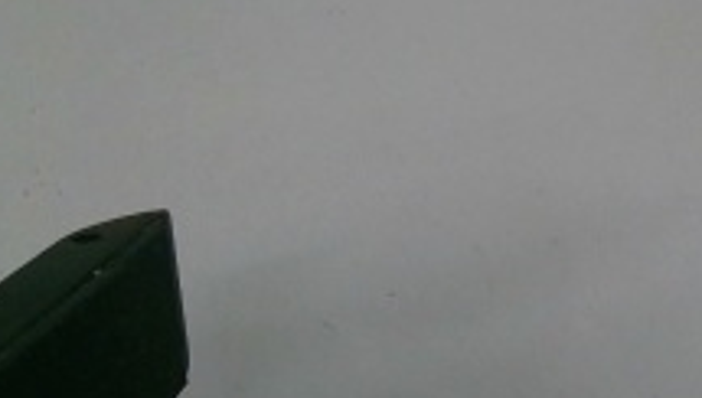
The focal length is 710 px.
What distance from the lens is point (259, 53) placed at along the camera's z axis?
0.188 metres

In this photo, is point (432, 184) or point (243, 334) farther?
point (432, 184)

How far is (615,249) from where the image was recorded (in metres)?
0.154

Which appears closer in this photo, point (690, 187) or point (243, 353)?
point (243, 353)

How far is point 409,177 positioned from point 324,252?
2.8cm

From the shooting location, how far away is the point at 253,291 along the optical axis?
14.9 centimetres

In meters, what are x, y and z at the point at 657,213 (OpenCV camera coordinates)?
(0.072, 0.003, 0.158)

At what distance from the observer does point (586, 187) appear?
0.539 feet

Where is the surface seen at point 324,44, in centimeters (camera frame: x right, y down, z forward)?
(-0.6, -4.0, 19.0)

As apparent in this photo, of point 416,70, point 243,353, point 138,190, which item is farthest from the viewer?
point 416,70

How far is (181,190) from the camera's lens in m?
0.162

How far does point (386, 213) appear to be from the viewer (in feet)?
0.526

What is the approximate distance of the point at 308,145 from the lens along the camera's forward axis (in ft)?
0.561

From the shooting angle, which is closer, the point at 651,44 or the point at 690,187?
the point at 690,187

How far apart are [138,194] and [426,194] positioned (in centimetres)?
6.2

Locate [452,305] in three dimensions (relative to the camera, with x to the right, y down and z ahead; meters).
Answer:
(0.022, 0.022, 0.148)

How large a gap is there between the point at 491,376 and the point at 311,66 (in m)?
0.091

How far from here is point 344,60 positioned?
18.7 cm

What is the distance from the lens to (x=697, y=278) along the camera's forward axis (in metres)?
0.148

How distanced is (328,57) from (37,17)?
0.235 feet

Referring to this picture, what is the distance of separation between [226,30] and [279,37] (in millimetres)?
13

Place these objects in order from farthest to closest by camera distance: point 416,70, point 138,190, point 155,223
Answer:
point 416,70 → point 138,190 → point 155,223
